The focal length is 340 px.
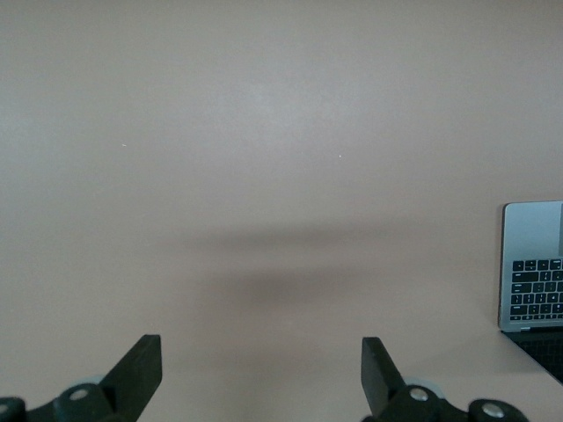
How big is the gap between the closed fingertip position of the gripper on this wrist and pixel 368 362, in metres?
0.052

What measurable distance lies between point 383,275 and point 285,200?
0.197 m

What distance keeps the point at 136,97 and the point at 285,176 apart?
251 mm

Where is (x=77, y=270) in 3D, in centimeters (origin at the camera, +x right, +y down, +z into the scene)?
(-33.5, 9.0, 55.0)

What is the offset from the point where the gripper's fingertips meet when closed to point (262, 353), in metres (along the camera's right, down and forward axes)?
(-0.026, 0.169, 0.401)

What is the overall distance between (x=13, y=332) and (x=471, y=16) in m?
0.873

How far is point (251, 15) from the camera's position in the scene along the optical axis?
486 mm

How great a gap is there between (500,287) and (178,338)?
530 mm

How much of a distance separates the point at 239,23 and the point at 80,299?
1.645 ft

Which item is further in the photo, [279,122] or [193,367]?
[193,367]

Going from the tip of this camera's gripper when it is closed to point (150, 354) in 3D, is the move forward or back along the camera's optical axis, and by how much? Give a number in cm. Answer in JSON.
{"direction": "back", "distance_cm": 2.6}

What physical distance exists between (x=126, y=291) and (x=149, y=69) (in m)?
0.349

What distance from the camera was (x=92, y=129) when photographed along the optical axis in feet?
1.688

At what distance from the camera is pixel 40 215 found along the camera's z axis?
537 millimetres

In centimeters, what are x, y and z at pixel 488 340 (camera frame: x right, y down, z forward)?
(33.7, 20.7, 55.6)

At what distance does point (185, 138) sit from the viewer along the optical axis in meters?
0.514

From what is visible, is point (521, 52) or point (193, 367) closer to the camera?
point (521, 52)

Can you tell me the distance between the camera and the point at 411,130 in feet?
1.664

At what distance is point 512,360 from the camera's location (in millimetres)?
561

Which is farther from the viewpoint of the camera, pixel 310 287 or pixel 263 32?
pixel 310 287

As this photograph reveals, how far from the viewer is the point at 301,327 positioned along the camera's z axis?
558 millimetres

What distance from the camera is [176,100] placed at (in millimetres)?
506

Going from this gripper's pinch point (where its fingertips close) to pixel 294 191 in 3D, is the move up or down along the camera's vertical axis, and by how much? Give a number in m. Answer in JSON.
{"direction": "up", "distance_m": 0.099}

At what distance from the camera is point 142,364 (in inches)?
5.12

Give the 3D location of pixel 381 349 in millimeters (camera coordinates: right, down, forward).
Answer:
(38, 53, 135)
